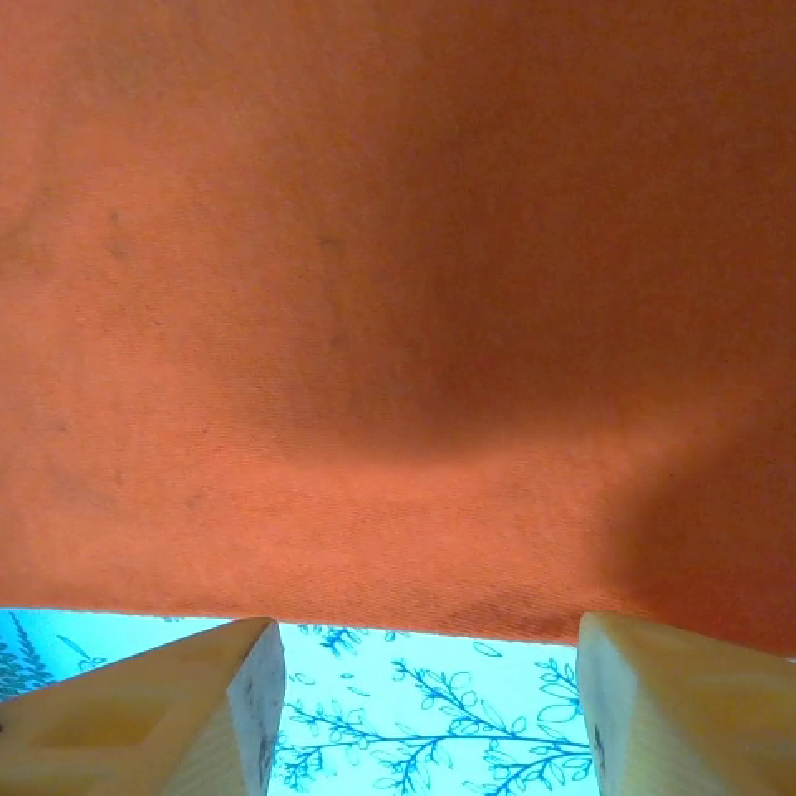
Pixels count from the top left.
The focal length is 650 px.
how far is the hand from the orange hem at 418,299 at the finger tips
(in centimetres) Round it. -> 5 centimetres.
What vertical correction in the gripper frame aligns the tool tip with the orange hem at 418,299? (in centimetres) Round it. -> Up by 4 centimetres.
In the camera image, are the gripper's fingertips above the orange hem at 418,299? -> No.
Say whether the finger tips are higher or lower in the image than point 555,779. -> Higher.
